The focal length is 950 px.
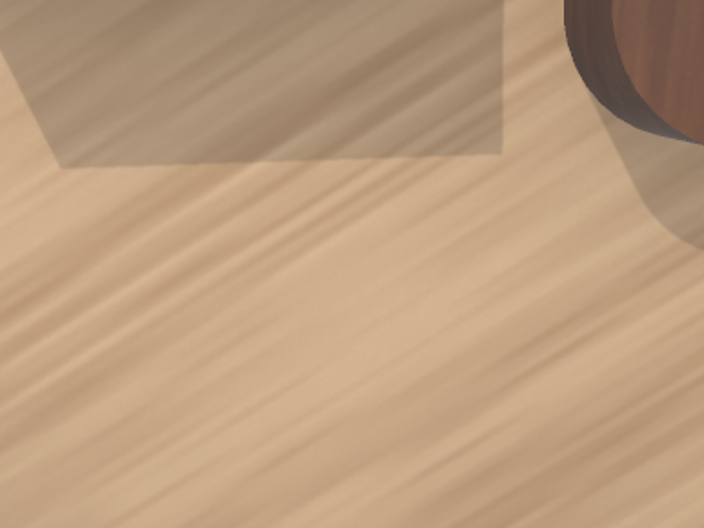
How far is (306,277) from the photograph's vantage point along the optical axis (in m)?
0.155

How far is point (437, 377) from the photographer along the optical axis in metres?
0.161

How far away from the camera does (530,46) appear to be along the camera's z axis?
150mm

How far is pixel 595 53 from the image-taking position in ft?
0.459

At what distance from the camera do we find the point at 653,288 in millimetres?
161

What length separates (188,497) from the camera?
0.162m

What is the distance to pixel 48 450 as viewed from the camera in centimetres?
15.8

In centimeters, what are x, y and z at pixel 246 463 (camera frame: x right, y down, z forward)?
(-1.8, 3.4, 16.2)

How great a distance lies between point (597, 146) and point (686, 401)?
4.7 cm

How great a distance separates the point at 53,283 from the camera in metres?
0.152

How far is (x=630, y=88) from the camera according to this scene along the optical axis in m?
0.134

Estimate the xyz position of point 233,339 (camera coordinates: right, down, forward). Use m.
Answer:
(-0.020, 0.012, 0.157)

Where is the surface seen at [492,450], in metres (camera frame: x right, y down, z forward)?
(0.024, 0.032, 0.165)
